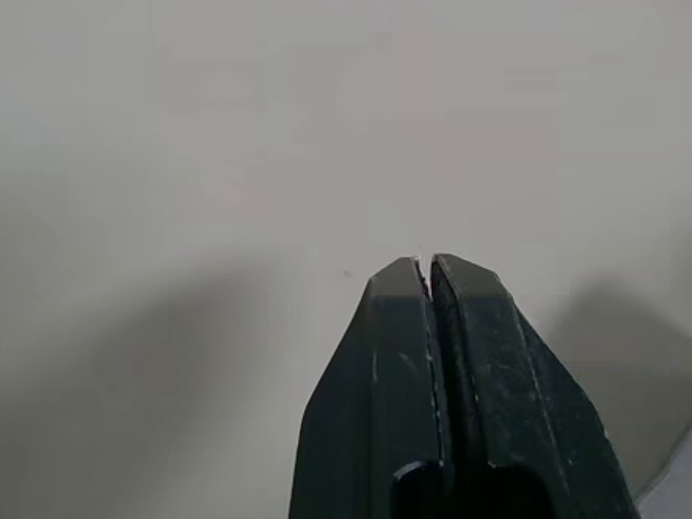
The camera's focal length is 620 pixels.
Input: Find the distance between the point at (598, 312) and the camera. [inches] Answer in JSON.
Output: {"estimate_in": 6.6}
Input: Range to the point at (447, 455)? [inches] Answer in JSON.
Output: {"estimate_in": 2.5}
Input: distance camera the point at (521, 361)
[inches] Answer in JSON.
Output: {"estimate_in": 2.7}
